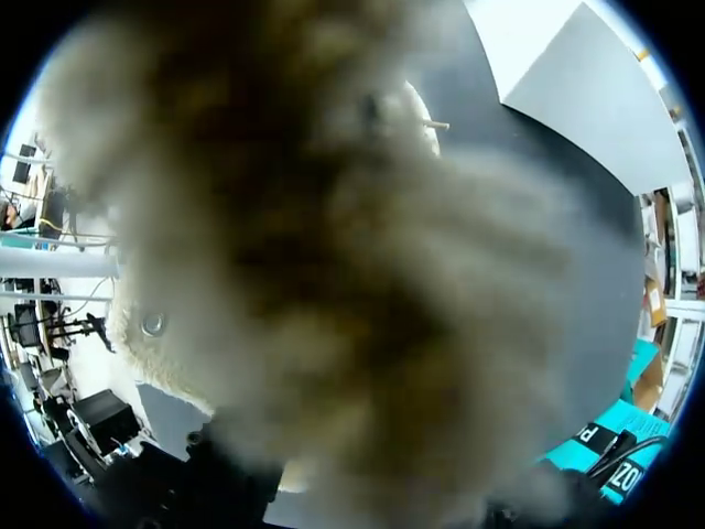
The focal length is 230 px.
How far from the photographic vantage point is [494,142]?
0.445 ft

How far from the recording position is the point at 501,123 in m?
0.135

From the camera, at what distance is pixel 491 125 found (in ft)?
0.445

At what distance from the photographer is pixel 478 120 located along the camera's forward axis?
5.35 inches

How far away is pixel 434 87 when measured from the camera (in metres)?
0.138

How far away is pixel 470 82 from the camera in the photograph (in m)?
0.137

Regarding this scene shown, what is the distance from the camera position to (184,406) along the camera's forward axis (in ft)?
0.453

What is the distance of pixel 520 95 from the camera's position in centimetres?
12.0
